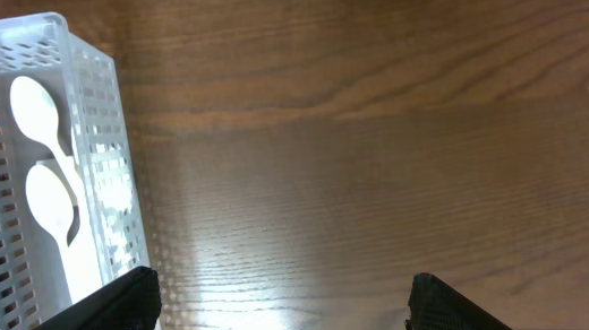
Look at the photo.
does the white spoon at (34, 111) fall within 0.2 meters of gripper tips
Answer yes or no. no
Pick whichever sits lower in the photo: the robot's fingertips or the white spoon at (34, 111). the robot's fingertips
